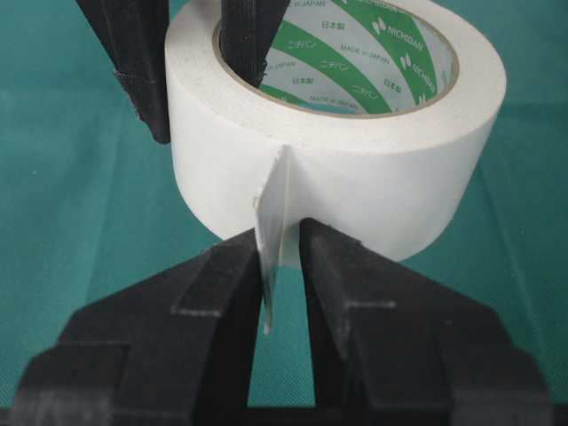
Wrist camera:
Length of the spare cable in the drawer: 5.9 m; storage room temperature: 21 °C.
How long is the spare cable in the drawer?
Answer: The spare cable in the drawer is 5.9 m long.
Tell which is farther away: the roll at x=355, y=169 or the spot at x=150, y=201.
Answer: spot at x=150, y=201
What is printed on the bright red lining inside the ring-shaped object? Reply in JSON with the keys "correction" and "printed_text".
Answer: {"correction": "The lining is green and white, not bright red.", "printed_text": "It has the word NICHIBAN, Japanese characters and MADE IN JAPAN."}
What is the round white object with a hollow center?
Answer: It is a roll of tape.
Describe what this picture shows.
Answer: Black gripper fingers are at a roll of white tape, with the tape's loose end pulled out between the lower fingers, above a teal surface.
